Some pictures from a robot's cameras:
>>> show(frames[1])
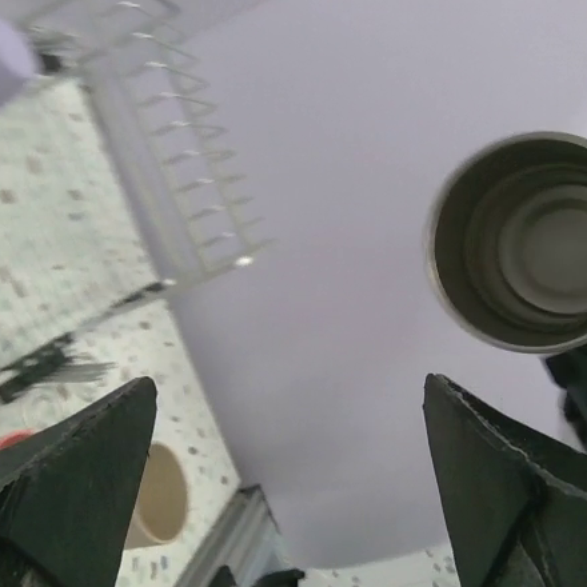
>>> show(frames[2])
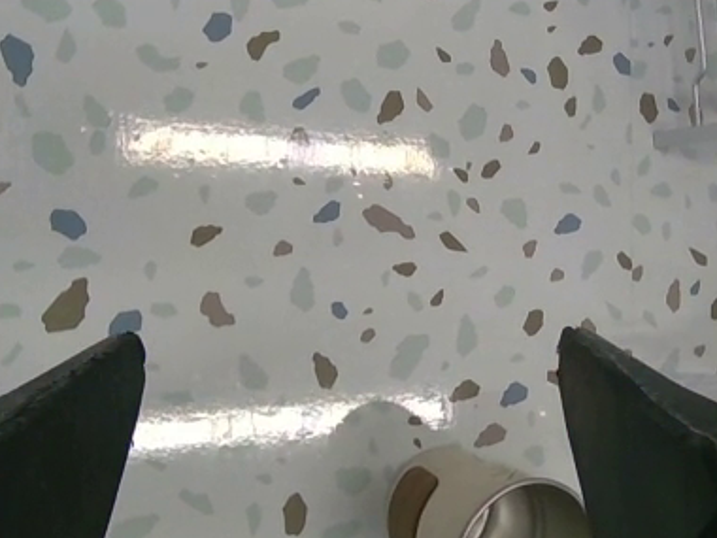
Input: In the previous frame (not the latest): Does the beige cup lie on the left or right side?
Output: left
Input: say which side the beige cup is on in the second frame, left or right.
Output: right
